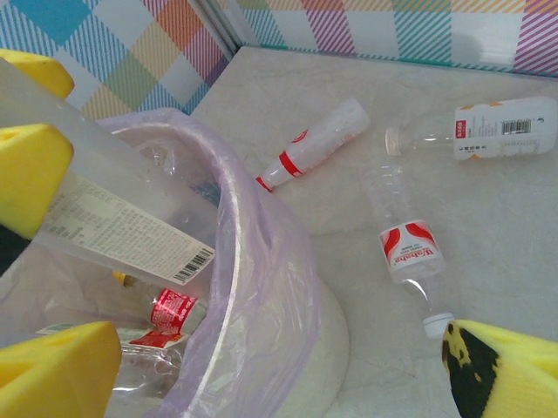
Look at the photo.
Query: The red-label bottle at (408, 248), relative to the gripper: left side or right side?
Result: Right.
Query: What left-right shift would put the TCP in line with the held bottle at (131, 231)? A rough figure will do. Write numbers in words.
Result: Left eight centimetres.
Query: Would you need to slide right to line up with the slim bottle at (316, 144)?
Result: Yes.
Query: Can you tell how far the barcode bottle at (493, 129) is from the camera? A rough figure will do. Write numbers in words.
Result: Forty centimetres.
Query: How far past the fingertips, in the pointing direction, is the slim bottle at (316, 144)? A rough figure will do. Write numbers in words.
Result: Forty-four centimetres.
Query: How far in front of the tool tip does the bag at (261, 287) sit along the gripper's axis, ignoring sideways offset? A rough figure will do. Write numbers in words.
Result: Eight centimetres.
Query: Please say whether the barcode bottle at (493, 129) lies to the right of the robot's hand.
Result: Yes.
